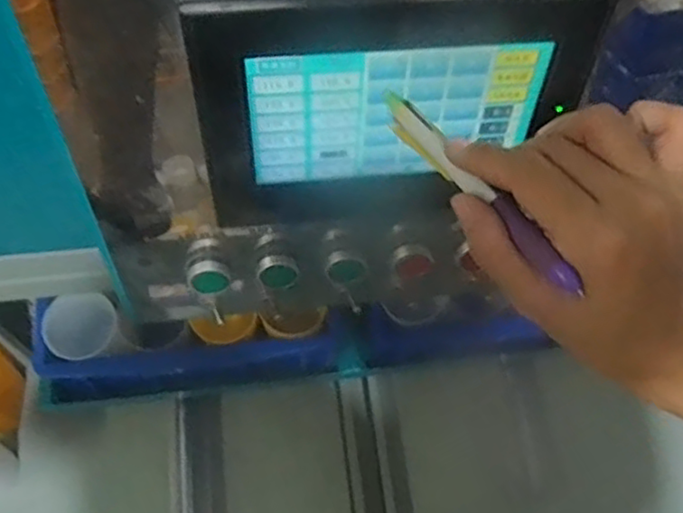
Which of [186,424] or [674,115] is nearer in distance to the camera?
[674,115]

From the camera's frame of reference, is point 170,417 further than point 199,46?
Yes

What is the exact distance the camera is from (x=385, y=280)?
1.516ft

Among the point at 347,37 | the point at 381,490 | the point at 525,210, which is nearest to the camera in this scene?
the point at 525,210

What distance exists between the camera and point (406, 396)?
73.6 cm

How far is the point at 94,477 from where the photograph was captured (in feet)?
2.349

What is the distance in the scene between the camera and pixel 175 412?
71.3 cm

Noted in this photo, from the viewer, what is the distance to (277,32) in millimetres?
310

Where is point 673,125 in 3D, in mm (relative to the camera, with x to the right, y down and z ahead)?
(140, -55, 287)

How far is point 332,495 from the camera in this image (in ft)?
2.267

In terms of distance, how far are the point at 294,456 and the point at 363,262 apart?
34.0 cm

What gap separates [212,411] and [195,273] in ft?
1.081

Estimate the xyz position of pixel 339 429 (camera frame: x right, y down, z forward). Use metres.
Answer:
(-0.002, 0.181, 0.713)

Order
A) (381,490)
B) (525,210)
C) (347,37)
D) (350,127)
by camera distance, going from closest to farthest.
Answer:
(525,210)
(347,37)
(350,127)
(381,490)

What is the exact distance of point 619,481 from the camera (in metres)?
0.698

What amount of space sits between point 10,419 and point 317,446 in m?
0.317

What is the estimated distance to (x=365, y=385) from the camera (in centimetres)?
73.7

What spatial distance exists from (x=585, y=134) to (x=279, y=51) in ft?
0.469

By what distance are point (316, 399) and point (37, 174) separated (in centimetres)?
39.5

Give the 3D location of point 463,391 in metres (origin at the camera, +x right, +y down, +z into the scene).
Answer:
(0.132, 0.145, 0.731)

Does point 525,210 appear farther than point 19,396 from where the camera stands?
No

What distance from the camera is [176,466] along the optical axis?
0.695 metres

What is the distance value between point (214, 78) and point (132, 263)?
0.514ft
